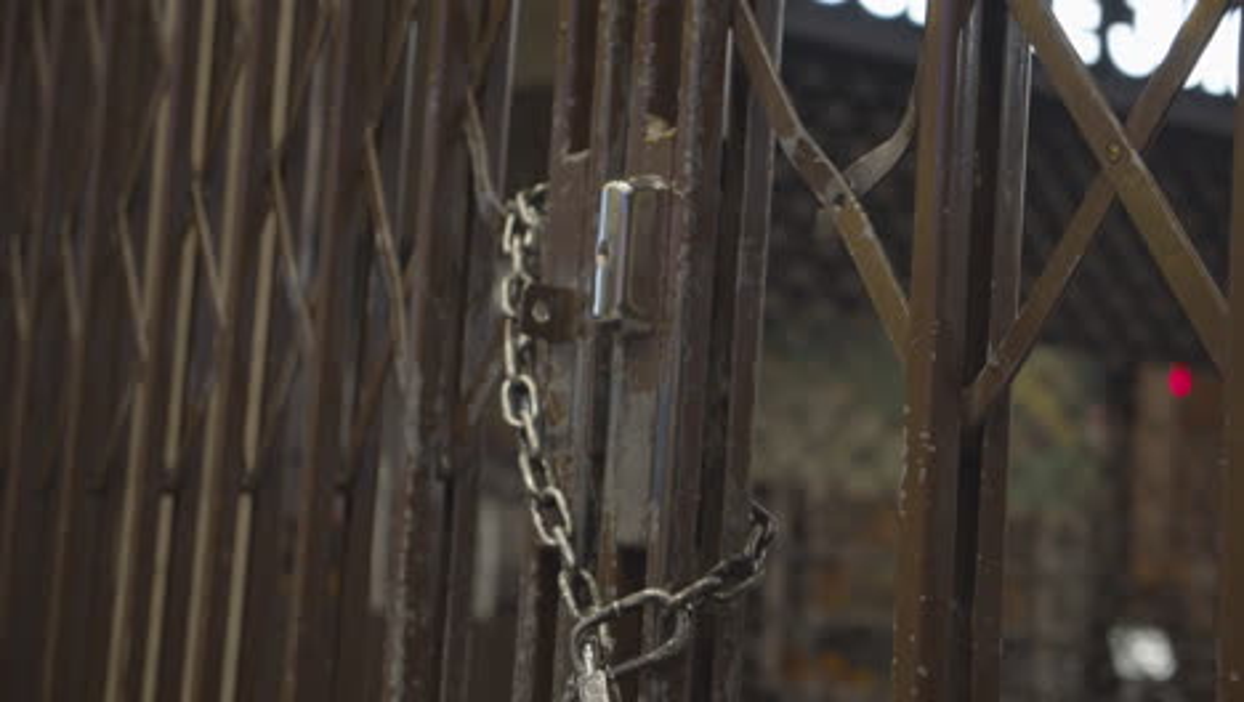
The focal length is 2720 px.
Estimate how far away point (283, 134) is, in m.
2.081
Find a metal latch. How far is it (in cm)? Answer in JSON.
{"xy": [618, 245], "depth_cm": 167.5}
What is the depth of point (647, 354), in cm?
166.8
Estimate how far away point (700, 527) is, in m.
1.640
